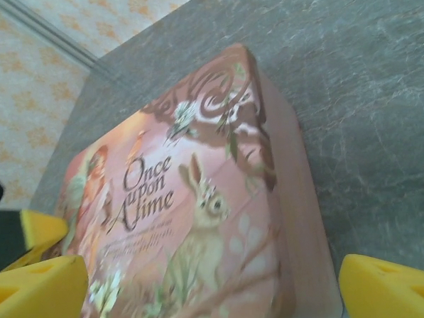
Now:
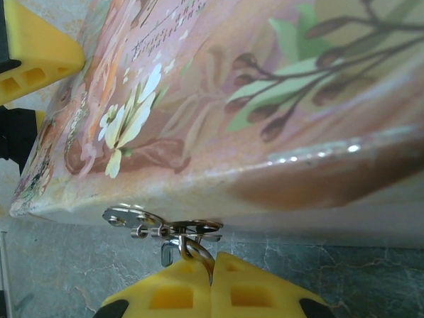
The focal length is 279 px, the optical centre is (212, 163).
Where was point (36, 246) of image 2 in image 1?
out of view
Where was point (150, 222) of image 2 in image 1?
out of view
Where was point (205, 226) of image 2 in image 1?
out of view
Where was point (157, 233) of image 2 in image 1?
out of view
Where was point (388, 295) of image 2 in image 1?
out of view
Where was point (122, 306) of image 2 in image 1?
on the gripper
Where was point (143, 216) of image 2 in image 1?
out of view
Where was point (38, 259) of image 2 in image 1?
out of view
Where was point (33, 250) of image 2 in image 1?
out of view
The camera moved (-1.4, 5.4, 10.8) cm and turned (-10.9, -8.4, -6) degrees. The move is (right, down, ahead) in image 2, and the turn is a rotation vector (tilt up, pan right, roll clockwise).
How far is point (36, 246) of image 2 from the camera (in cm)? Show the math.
In image 1: out of view, so can't triangulate
Depth ≈ 38.2 cm
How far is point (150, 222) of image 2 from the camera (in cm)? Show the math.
In image 1: out of view, so can't triangulate
Depth ≈ 7.9 cm
